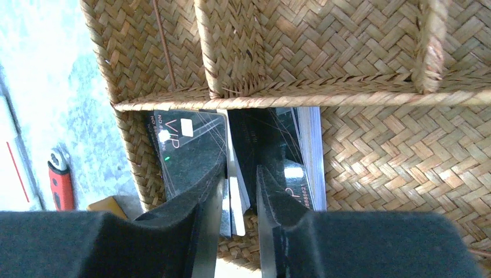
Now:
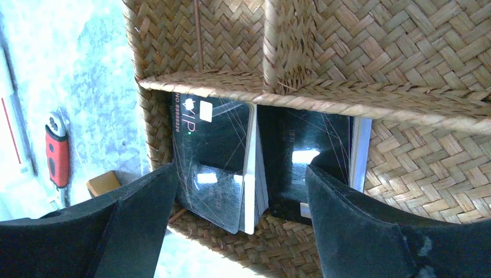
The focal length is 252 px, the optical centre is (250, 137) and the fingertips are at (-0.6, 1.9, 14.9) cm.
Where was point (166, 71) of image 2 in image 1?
[140, 94]
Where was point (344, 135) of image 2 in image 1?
[292, 128]
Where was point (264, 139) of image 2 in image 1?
[235, 143]
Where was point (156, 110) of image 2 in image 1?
[134, 130]
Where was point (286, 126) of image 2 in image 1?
[248, 128]
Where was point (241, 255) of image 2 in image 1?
[225, 253]
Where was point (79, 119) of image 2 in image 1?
[77, 151]
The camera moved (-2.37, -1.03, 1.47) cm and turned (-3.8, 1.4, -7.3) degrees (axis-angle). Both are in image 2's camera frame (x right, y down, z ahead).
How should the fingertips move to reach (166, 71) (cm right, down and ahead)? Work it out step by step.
Same point in image 1: (140, 94)
Lens distortion: small
Corrected for the turn = (140, 94) rotated by (3.8, -1.4, 7.3) degrees = (138, 62)
Parallax in x = 138 - 166 = -28 px
Pixels from centre = 138 - 250 = -112 px
Depth = (focal length × move right - pixels from centre × move ahead) / parallax = (252 × (-2.37) - (-112) × 1.47) / (-28) = (-597.24 - (-164.64)) / (-28) = -432.6 / (-28) = 15.5 cm
Right of the camera = (x - centre x) × depth / focal length = (166 - 250) × 15.5 / 252 = -5.2 cm
Down from the camera = (y - centre y) × depth / focal length = (71 - 137) × 15.5 / 252 = -4.1 cm
Offset = (right, down, depth) - fingertips = (-5.2, -4.1, 15.5) - (-0.6, 1.9, 14.9) = (-4.6, -6.0, 0.6) cm
Would the fingertips close on that exact spot? no
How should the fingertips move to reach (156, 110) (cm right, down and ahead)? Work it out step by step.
Same point in image 1: (134, 130)
Lens distortion: small
Corrected for the turn = (134, 130) rotated by (3.8, -1.4, 7.3) degrees = (129, 98)
Parallax in x = 129 - 156 = -27 px
Pixels from centre = 129 - 250 = -121 px
Depth = (focal length × move right - pixels from centre × move ahead) / parallax = (252 × (-2.37) - (-121) × 1.47) / (-27) = (-597.24 - (-177.87)) / (-27) = -419.37 / (-27) = 15.5 cm
Right of the camera = (x - centre x) × depth / focal length = (156 - 250) × 15.5 / 252 = -5.8 cm
Down from the camera = (y - centre y) × depth / focal length = (110 - 137) × 15.5 / 252 = -1.7 cm
Offset = (right, down, depth) - fingertips = (-5.8, -1.7, 15.5) - (-0.6, 1.9, 14.9) = (-5.2, -3.6, 0.6) cm
Would the fingertips close on that exact spot? no
